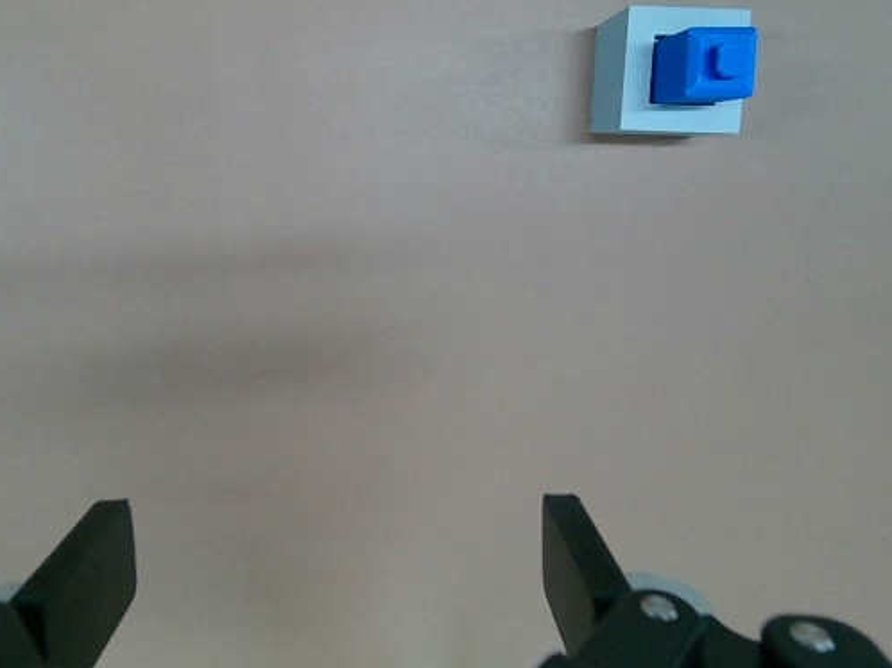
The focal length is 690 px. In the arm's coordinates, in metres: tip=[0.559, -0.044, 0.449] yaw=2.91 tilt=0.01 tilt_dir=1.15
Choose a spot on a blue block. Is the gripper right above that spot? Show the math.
Blue block: pixel (704, 65)
Going straight down, the gripper lands at: (380, 244)
Gap right in the image ≈ 0.222 m
Gap up in the image ≈ 0.131 m
Image right, in the arm's axes = (cos(yaw), sin(yaw)) = (cos(2.91), sin(2.91)) = (-0.973, 0.230)
Image up, in the arm's axes = (-sin(yaw), cos(yaw)) = (-0.230, -0.973)
Move = gap right · image right + gap up · image up = 0.222 · (-0.973, 0.230) + 0.131 · (-0.230, -0.973) = (-0.246, -0.076) m
Target = tip + move = (0.559, -0.044) + (-0.246, -0.076) = (0.313, -0.120) m
Distance to move = √((-0.246)² + (-0.076)²) = 0.257 m
Lined up (within 0.02 m)? 0.257 ≥ 0.02, so no
